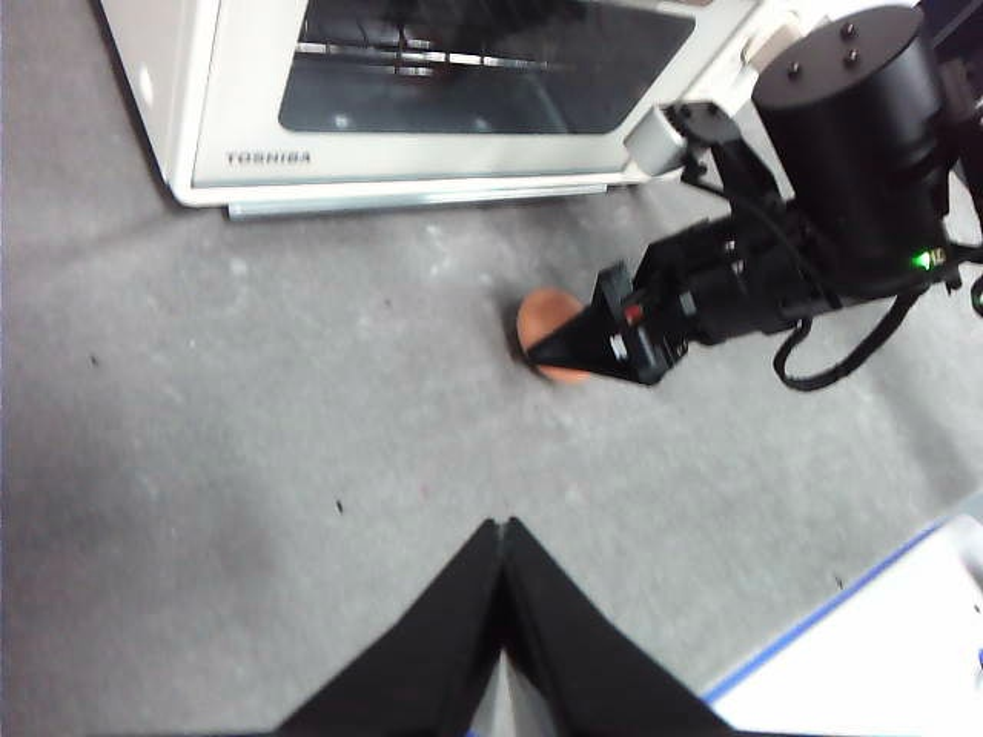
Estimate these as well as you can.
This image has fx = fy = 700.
Operator: Sweeping left in the camera image, does the gripper travel away from or toward the cream TOSHIBA toaster oven at (281, 106)? Answer in JSON.
Robot: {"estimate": "toward"}
Operator: If motion from the egg at (547, 307)'s position to the cream TOSHIBA toaster oven at (281, 106)'s position continued one more equal step, would it end up to the left or right of the cream TOSHIBA toaster oven at (281, 106)? Answer in JSON.
Robot: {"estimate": "left"}
Operator: Moving your eyes downward from the top of the picture, which do you hit first: the cream TOSHIBA toaster oven at (281, 106) or the egg at (547, 307)? Answer in JSON.
Robot: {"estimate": "the cream TOSHIBA toaster oven"}
